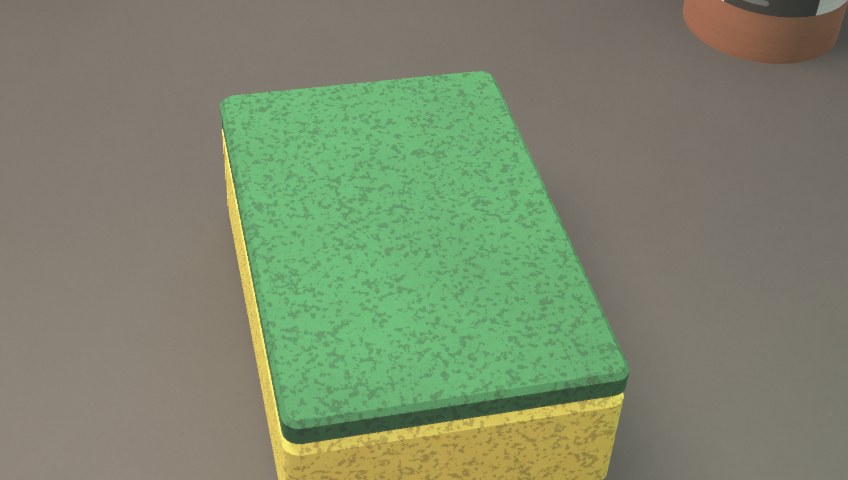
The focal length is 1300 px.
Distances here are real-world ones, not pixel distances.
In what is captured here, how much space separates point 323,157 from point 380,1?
4.61 inches

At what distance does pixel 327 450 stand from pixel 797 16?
196 millimetres

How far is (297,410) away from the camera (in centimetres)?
21.7

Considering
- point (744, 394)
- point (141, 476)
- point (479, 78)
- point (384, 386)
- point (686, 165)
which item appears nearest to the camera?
point (384, 386)

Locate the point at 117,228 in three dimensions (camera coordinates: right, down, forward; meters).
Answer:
(-0.070, -0.003, 0.296)

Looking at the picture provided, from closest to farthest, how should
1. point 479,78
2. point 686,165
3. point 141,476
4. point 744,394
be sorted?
point 141,476 → point 744,394 → point 479,78 → point 686,165

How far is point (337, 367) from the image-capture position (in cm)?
22.4

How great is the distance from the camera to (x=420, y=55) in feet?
1.157

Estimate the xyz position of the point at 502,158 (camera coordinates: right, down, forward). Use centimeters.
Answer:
(1.6, -1.7, 27.0)

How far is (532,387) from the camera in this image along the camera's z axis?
0.732 ft

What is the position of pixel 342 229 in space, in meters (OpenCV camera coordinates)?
(-0.016, -0.002, 0.251)

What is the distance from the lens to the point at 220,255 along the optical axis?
0.953 feet

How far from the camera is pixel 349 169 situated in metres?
0.265

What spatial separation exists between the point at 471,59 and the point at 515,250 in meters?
0.116

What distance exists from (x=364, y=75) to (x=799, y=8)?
11.7 centimetres

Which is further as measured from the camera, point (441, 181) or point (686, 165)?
point (686, 165)

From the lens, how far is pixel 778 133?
13.12 inches

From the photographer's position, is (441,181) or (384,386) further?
(441,181)

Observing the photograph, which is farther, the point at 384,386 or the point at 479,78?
the point at 479,78

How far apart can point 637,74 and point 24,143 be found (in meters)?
0.160

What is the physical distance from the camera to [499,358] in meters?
0.228

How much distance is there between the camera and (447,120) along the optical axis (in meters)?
0.279

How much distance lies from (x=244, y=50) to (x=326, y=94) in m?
0.075
